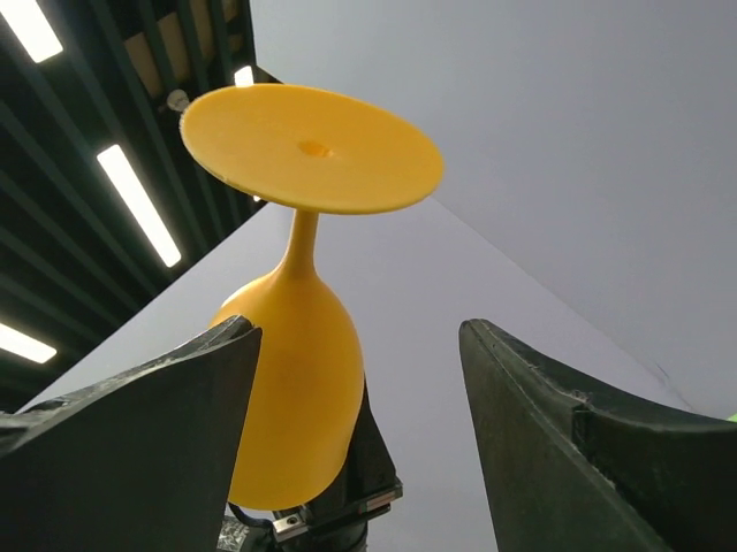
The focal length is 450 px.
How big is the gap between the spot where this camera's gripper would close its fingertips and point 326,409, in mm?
47

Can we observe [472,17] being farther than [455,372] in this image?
No

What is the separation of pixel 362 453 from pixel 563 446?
19.0 cm

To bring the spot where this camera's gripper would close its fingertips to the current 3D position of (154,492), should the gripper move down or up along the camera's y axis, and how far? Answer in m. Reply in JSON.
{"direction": "down", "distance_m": 0.021}

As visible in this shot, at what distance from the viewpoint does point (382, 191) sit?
0.113 meters

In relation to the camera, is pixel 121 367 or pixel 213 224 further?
pixel 213 224

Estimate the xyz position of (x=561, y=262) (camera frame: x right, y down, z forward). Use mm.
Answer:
(342, -17, 787)

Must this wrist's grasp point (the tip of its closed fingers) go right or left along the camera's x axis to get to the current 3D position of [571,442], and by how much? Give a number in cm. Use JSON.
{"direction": "right", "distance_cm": 3.6}

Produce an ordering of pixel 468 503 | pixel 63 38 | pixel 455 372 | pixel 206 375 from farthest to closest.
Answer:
1. pixel 63 38
2. pixel 455 372
3. pixel 468 503
4. pixel 206 375

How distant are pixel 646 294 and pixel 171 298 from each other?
2.634ft

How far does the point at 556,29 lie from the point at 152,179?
3.148m

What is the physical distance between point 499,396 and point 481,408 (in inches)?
0.70

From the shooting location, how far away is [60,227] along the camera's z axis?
2672 mm

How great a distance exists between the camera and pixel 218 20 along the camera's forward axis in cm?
276.2

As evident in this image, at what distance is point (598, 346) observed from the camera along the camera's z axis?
0.845m

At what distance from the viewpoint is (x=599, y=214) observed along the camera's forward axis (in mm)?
661

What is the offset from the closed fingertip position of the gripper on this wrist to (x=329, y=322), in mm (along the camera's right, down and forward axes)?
(-11, 0, 23)

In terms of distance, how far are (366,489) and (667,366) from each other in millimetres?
741

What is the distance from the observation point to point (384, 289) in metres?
0.834

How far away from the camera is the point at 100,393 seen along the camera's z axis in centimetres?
6.9

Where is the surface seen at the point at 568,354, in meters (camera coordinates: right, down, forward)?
(0.375, 0.152, 0.832)

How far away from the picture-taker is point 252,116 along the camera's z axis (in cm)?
12.7

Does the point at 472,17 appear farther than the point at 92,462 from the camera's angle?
Yes

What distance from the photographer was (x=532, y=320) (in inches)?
33.38

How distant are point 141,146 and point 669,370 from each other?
304.3 cm

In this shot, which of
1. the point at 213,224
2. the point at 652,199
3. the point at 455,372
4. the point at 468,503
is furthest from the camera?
the point at 213,224

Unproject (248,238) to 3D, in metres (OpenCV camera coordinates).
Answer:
(-0.228, -0.066, 0.878)
